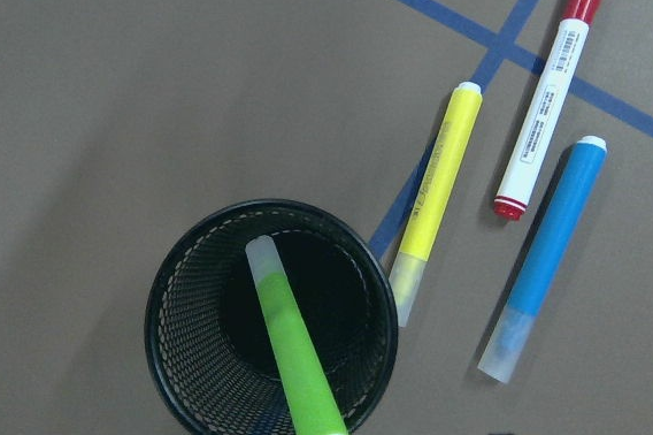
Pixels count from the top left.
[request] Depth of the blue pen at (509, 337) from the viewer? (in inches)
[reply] 10.2 inches.
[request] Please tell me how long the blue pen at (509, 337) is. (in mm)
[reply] I'd put the blue pen at (509, 337) at 131 millimetres.
